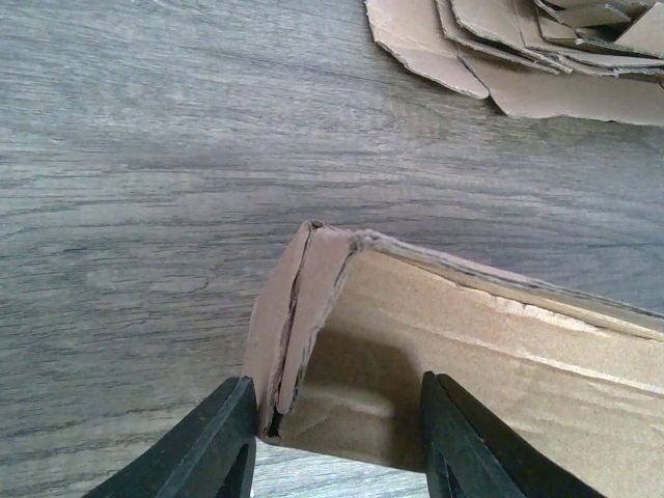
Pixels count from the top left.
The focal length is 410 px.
1. So how far away from us is the point at (143, 267) in this picture?
Depth: 16.9 cm.
2. What's the depth to the point at (323, 411)?
Around 9.0 cm.
3. Estimate how far from the lens the point at (121, 135) is.
Looks like 18.2 cm.
4. what depth is the point at (194, 82) at
Roughly 20.0 cm from the viewpoint.
5. What distance is there between the point at (143, 267) and the point at (103, 450)?
Best guess: 7.0 cm.
6. From where this photo was taken, how far away is the point at (643, 429)?
I'd say 12.0 cm.
7. Looking at this photo, what's the depth of the point at (184, 68)?
20.0 cm or so.
8. What's the depth to the point at (103, 450)?
Looks like 14.8 cm.
